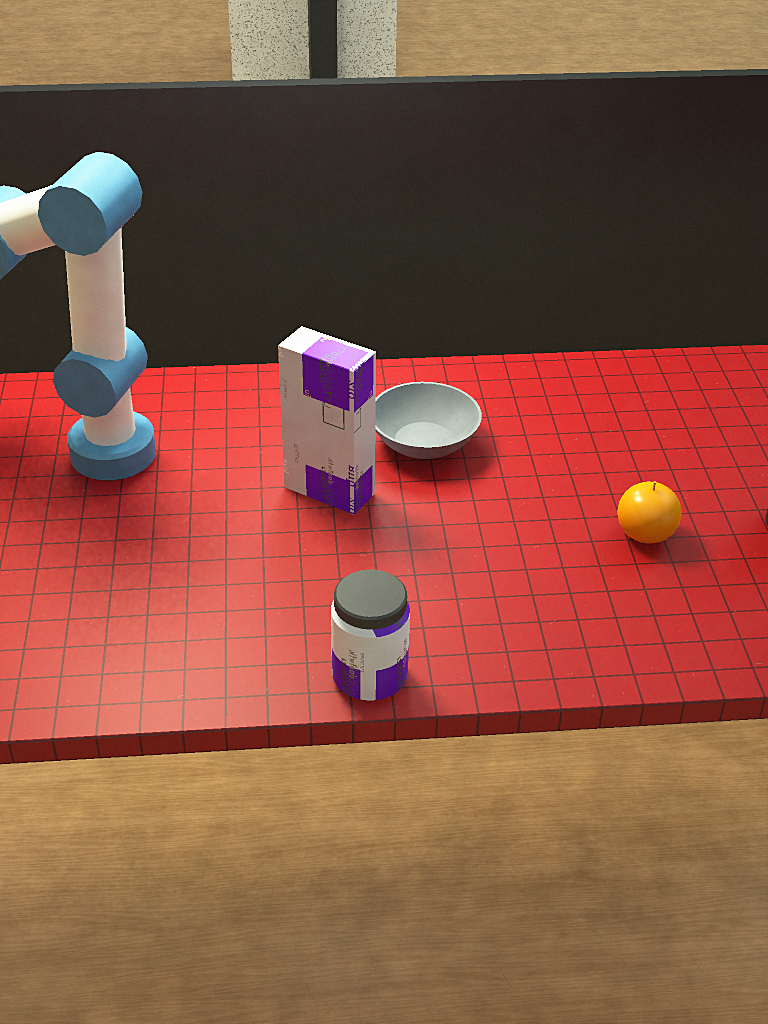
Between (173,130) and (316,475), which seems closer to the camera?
(316,475)

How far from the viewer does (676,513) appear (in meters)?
1.329

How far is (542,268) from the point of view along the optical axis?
1890 millimetres

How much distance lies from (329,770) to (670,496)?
3.371 ft

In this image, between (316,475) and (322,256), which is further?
(322,256)

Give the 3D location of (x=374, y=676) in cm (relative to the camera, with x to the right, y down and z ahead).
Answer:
(-0.8, 14.3, 116.3)

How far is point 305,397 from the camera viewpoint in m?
1.327

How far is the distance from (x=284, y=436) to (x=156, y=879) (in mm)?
932

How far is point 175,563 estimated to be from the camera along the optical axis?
132.6cm

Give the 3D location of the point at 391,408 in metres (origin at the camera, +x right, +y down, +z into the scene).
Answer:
(0.008, -0.116, 1.498)

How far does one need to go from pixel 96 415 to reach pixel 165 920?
91.4 centimetres

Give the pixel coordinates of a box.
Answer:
(328, 418)

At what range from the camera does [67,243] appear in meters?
1.250

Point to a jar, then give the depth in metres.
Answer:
(370, 635), 1.132 metres

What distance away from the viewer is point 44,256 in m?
1.810

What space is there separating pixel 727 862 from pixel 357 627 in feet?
3.812

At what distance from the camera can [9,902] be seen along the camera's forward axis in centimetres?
198.3

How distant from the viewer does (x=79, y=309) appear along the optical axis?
1310mm

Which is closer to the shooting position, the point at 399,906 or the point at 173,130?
the point at 173,130
